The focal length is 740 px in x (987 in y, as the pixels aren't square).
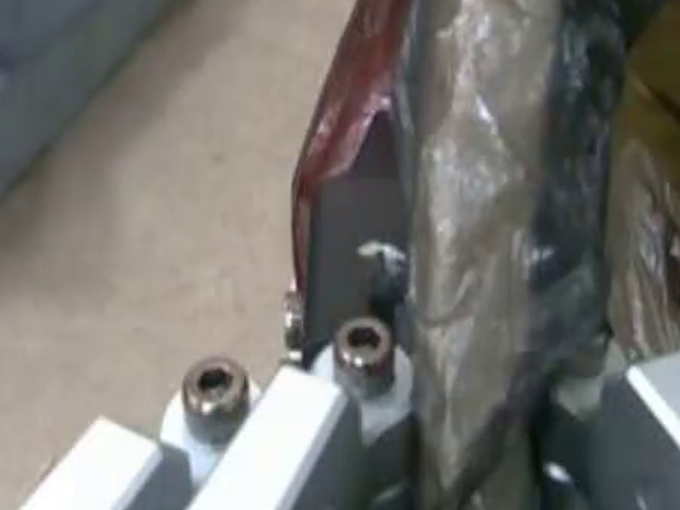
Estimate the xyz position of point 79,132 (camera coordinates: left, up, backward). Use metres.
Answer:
(0.244, 0.087, -0.686)

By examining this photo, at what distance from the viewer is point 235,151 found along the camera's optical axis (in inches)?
26.40

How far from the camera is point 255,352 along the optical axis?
1.881ft

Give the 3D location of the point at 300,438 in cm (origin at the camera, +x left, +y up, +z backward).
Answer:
(0.4, -1.5, -8.3)

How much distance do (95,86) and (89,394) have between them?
0.850 ft

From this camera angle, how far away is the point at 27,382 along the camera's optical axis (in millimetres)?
560

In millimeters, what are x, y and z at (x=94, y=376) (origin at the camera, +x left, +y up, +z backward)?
(184, -67, -563)

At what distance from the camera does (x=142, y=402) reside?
1.817ft

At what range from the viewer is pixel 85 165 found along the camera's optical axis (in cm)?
66.6

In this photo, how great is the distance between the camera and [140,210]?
63.8cm

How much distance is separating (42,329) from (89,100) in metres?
0.20

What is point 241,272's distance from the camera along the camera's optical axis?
0.61 meters

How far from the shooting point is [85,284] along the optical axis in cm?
60.2

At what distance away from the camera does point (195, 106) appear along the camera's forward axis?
27.61 inches

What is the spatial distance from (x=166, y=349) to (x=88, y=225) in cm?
12.4
